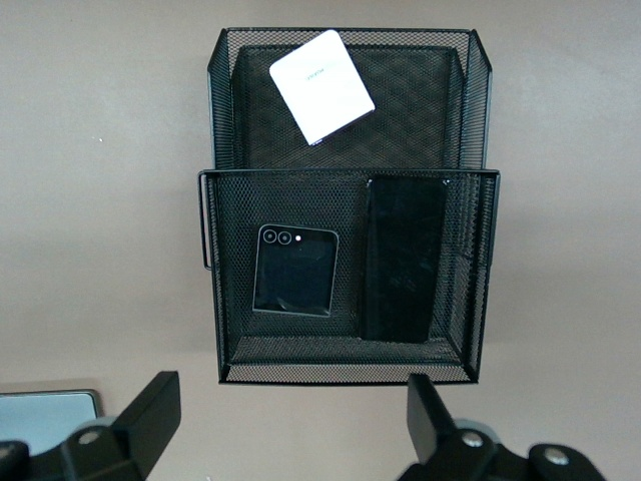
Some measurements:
long black phone in view ... YES.
distance to the spot at (207,280) minus distance to the organizer at (480,201) ... 151 millimetres.
